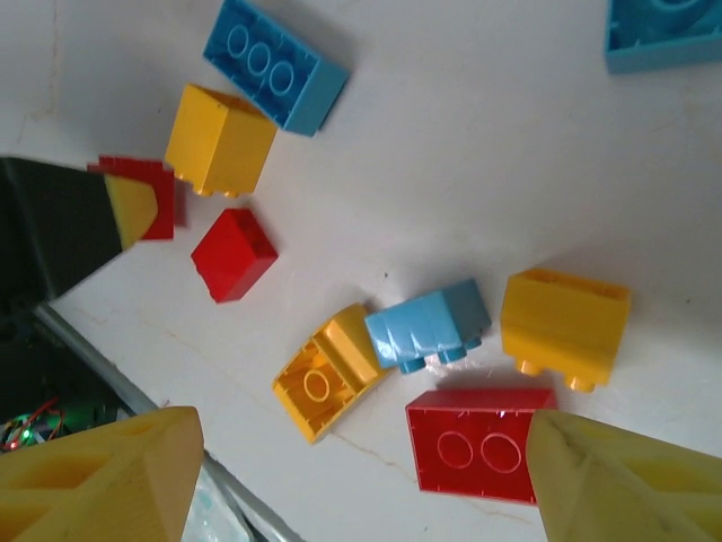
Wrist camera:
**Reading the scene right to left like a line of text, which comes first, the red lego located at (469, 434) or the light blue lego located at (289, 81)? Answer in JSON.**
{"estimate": "the red lego"}

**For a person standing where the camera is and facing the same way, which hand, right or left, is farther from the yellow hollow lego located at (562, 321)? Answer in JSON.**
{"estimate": "left"}

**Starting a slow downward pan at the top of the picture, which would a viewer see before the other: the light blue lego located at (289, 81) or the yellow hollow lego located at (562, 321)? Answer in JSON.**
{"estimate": "the light blue lego"}

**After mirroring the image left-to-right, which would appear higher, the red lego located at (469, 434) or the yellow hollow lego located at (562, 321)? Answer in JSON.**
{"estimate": "the yellow hollow lego"}

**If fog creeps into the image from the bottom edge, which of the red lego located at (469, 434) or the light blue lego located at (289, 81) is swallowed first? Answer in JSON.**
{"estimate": "the red lego"}

